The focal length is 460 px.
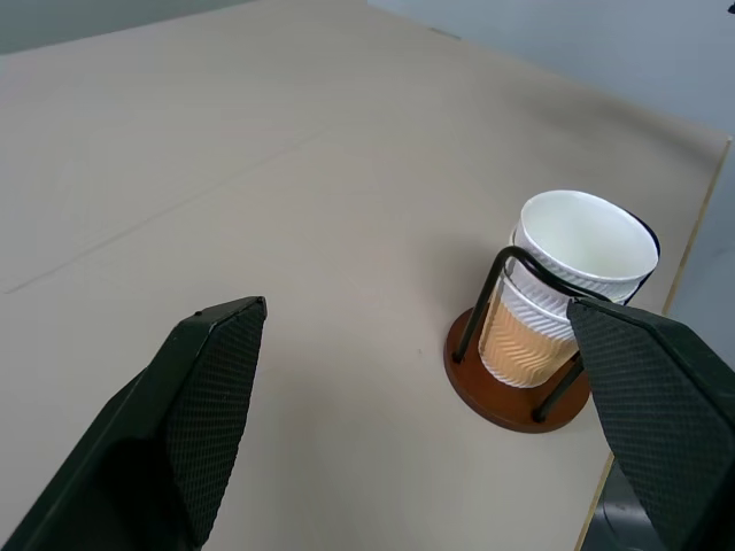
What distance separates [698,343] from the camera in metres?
0.072

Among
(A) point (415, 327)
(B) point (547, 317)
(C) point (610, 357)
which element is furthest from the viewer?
(A) point (415, 327)

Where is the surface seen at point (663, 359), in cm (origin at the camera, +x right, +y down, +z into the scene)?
(4.7, 1.3, 7.1)

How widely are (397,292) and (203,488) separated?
12.05 inches

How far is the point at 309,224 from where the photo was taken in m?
0.421

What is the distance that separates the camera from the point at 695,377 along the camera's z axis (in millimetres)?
65

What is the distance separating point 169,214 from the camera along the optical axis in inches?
16.40

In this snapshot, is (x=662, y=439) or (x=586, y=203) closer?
(x=662, y=439)

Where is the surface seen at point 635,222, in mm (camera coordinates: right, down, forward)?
(152, -31, 256)

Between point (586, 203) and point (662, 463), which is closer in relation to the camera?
point (662, 463)

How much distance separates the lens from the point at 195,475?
6.7 cm

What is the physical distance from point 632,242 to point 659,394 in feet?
0.680

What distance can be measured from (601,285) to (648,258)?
36 millimetres

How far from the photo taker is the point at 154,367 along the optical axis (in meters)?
0.067

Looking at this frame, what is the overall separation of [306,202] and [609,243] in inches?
10.89

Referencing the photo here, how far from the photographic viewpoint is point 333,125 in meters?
0.549

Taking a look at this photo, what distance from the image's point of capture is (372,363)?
32.5cm

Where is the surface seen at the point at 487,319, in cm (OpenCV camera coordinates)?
(7.9, 2.8, 30.0)

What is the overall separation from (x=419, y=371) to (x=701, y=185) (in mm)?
443

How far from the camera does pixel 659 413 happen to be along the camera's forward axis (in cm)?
7.2

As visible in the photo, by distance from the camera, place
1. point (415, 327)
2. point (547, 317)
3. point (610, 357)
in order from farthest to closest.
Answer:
point (415, 327)
point (547, 317)
point (610, 357)

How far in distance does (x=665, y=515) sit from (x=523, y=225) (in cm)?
19.3

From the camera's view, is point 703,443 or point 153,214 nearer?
point 703,443
